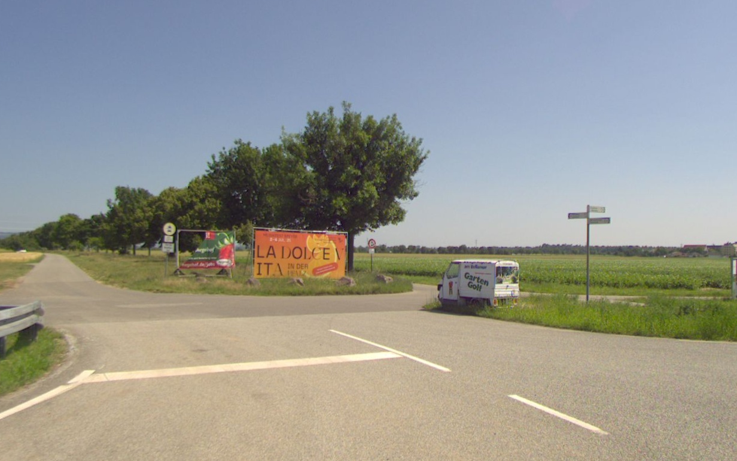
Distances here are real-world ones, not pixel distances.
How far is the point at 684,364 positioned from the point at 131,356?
810 centimetres

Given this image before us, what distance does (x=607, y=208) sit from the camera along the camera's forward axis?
20473 mm

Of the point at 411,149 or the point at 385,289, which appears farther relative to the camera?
the point at 411,149

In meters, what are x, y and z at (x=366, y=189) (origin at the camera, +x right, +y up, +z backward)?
(-0.14, 2.45, -37.17)

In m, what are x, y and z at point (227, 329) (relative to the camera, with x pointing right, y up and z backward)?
(-2.85, -1.93, -12.05)

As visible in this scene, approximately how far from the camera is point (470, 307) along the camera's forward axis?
16.6 metres

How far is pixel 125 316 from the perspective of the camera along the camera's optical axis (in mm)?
14863

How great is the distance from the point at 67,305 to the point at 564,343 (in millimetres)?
16151

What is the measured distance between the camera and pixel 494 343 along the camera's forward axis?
410 inches

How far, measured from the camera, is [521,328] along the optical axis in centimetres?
1295

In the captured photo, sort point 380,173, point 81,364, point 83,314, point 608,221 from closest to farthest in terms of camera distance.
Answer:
point 81,364
point 83,314
point 608,221
point 380,173

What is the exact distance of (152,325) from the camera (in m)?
12.6

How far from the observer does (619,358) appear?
29.5 feet

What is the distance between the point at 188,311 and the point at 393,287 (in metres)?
15.8

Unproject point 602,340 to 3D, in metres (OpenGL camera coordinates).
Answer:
(4.49, -2.01, -11.17)

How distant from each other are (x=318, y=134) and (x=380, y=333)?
29.3 metres

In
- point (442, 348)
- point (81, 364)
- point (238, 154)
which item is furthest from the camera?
point (238, 154)

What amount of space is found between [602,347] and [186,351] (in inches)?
274

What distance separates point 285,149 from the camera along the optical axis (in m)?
40.9

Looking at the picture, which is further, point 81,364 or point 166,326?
point 166,326

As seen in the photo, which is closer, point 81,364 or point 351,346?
point 81,364

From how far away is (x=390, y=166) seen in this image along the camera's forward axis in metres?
39.3

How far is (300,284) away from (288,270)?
103 inches
